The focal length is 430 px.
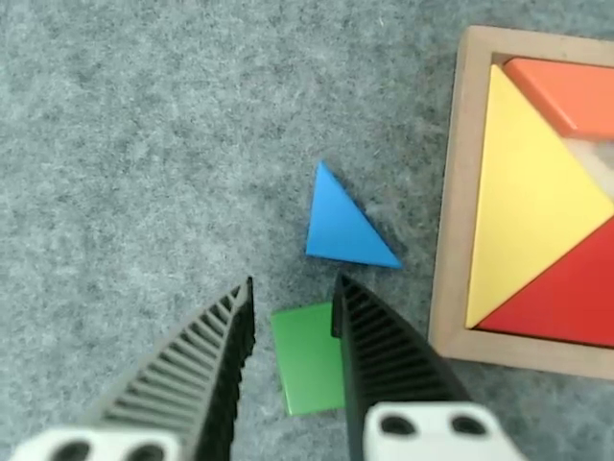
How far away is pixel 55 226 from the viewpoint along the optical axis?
0.165 m

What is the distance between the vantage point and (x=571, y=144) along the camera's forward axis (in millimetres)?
160

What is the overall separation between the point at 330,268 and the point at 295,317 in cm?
2.3

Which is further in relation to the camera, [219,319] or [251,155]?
[251,155]

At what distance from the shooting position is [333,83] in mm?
170

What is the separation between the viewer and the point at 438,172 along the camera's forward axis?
0.543 ft

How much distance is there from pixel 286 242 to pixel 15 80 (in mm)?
125

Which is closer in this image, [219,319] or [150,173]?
[219,319]

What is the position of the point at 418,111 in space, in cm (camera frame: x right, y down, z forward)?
(4.4, -4.5, 16.8)

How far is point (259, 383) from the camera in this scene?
0.521ft

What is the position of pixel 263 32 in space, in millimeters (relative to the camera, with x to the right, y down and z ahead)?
(-17, -79, 174)

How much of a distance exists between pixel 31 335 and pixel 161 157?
82 millimetres

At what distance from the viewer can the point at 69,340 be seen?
161mm

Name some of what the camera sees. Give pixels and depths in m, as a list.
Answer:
- blue triangle (341, 231): 0.156 m

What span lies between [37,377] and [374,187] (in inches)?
5.67

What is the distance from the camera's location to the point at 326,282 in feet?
0.531

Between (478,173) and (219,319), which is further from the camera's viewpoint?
(478,173)

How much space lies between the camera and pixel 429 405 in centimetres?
7.8
